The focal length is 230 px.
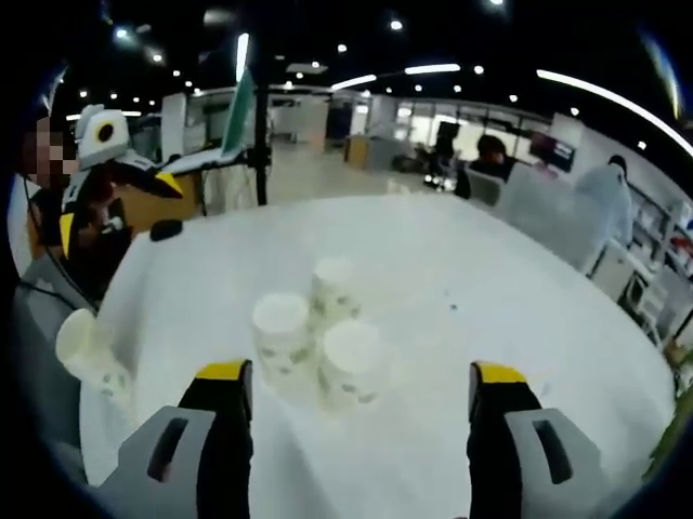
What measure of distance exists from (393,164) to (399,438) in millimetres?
5385

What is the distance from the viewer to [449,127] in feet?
12.055

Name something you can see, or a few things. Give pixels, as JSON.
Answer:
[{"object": "lone cup", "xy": [87, 344]}, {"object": "trio", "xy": [325, 330]}]

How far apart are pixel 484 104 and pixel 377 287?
576.0 cm

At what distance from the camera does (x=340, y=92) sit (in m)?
4.498

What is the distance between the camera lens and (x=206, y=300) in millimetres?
281

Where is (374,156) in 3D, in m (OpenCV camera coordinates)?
(0.351, -2.392, 4.721)

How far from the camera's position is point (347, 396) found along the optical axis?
160 millimetres

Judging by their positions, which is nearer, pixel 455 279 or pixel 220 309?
pixel 220 309

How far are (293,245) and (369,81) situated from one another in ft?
19.611

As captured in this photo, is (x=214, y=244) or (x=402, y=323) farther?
(x=214, y=244)

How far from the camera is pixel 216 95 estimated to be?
3.708 m

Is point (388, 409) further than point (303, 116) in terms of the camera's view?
No

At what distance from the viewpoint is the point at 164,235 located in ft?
1.317

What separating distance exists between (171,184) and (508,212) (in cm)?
99.9

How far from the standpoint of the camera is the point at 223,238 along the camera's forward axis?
431mm

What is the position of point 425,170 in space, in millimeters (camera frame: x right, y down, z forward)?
(1568, -2200, 4946)

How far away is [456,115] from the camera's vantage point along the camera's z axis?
13.979 feet
